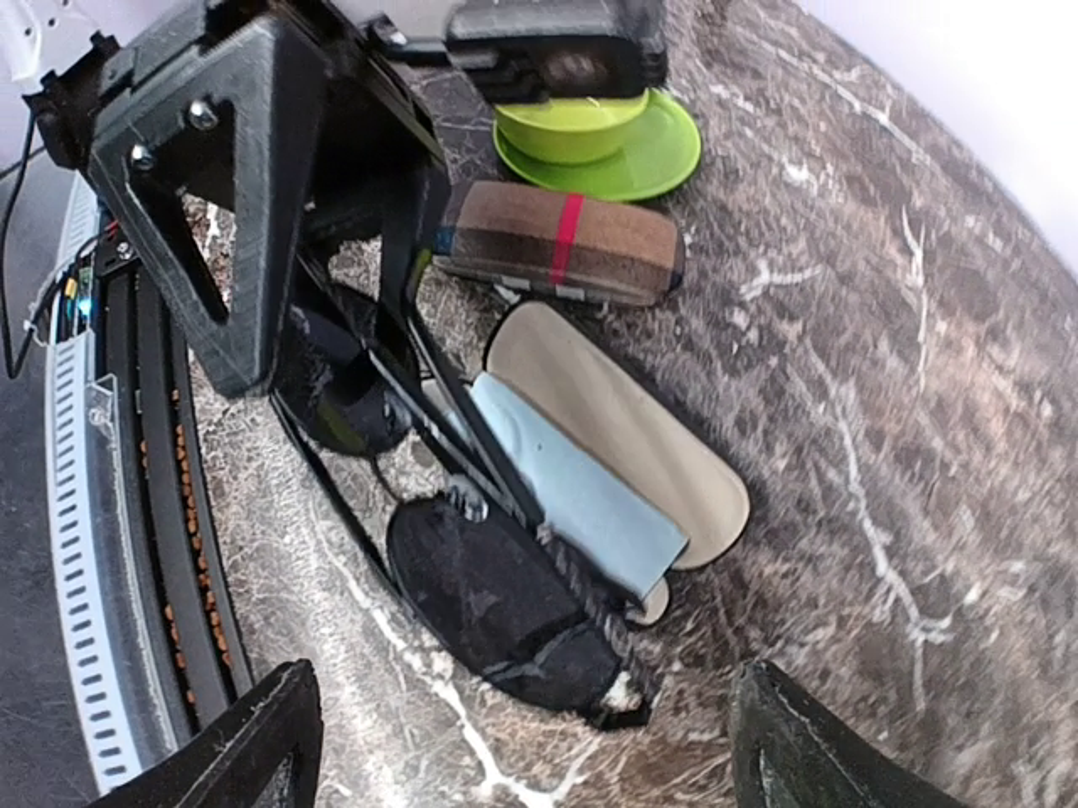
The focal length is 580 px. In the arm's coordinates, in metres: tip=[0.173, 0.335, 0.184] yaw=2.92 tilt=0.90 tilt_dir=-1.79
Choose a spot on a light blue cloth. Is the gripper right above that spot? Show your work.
Light blue cloth: at (593, 509)
Going straight down, the gripper lands at: (526, 695)
Offset right in the picture ~ 0.032 m
Offset up in the picture ~ 0.080 m
Picture right, in the arm's axes = (cos(yaw), sin(yaw)) = (cos(2.92), sin(2.92)) = (-0.976, 0.220)
Picture up, in the arm's axes = (-sin(yaw), cos(yaw)) = (-0.220, -0.976)
Move = offset right * picture right + offset up * picture up = 0.032 * (-0.976, 0.220) + 0.080 * (-0.220, -0.976) = (-0.049, -0.071) m
Target = tip + move = (0.173, 0.335) + (-0.049, -0.071) = (0.124, 0.264) m
Distance to move = sqrt((-0.049)**2 + (-0.071)**2) = 0.086 m
Lined up (within 0.02 m)? 0.086 >= 0.02, so no
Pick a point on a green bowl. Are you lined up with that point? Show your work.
Green bowl: at (566, 130)
Going straight down, the gripper lands at: (526, 695)
Offset right in the picture ~ 0.027 m
Offset up in the picture ~ 0.303 m
Picture right, in the arm's axes = (cos(yaw), sin(yaw)) = (cos(2.92), sin(2.92)) = (-0.976, 0.220)
Picture up, in the arm's axes = (-sin(yaw), cos(yaw)) = (-0.220, -0.976)
Move = offset right * picture right + offset up * picture up = 0.027 * (-0.976, 0.220) + 0.303 * (-0.220, -0.976) = (-0.093, -0.290) m
Target = tip + move = (0.173, 0.335) + (-0.093, -0.290) = (0.080, 0.045) m
Distance to move = sqrt((-0.093)**2 + (-0.290)**2) = 0.305 m
Lined up (within 0.02 m)? 0.305 >= 0.02, so no
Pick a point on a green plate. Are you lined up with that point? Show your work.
Green plate: at (657, 159)
Going straight down, the gripper lands at: (526, 695)
Offset right in the picture ~ 0.095 m
Offset up in the picture ~ 0.329 m
Picture right, in the arm's axes = (cos(yaw), sin(yaw)) = (cos(2.92), sin(2.92)) = (-0.976, 0.220)
Picture up, in the arm's axes = (-sin(yaw), cos(yaw)) = (-0.220, -0.976)
Move = offset right * picture right + offset up * picture up = 0.095 * (-0.976, 0.220) + 0.329 * (-0.220, -0.976) = (-0.165, -0.300) m
Target = tip + move = (0.173, 0.335) + (-0.165, -0.300) = (0.008, 0.035) m
Distance to move = sqrt((-0.165)**2 + (-0.300)**2) = 0.342 m
Lined up (within 0.02 m)? 0.342 >= 0.02, so no
